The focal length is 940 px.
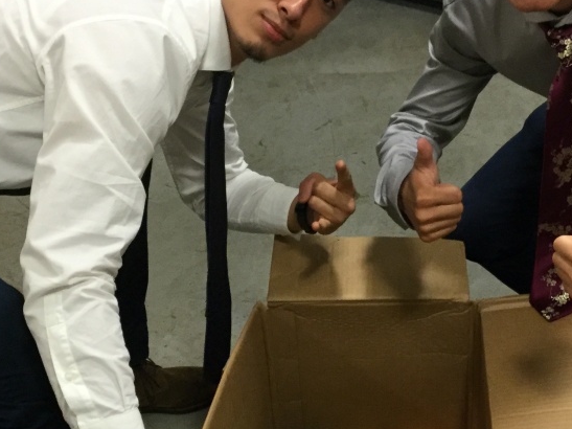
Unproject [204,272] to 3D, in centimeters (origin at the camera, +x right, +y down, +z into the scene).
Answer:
(-19, 14, 224)

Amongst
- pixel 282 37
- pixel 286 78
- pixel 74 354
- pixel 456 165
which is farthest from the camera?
pixel 286 78

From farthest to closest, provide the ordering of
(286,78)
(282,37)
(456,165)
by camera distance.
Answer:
(286,78), (456,165), (282,37)

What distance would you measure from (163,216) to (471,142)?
34.5 inches

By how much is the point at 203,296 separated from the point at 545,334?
109cm

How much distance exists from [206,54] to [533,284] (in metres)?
0.55

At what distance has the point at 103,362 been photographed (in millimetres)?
1072

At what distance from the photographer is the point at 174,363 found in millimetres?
1986

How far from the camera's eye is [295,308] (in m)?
1.36

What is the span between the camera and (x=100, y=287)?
3.56ft

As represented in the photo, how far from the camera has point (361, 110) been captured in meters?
2.80

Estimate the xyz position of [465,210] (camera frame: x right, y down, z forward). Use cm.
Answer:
(33, -1, 168)

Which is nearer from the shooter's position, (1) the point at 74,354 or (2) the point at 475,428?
(1) the point at 74,354

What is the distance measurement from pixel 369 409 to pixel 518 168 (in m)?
0.51

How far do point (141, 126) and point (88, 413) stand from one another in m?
0.34

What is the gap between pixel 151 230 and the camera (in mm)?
2416

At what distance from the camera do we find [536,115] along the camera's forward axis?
1700mm

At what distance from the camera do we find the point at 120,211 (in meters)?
1.11

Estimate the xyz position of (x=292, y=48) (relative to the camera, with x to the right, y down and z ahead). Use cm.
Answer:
(1, -24, 136)

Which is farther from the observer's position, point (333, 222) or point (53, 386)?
point (333, 222)

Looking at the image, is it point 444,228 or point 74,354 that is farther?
point 444,228

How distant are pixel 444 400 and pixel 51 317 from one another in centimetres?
67

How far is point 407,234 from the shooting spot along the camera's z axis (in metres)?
2.33
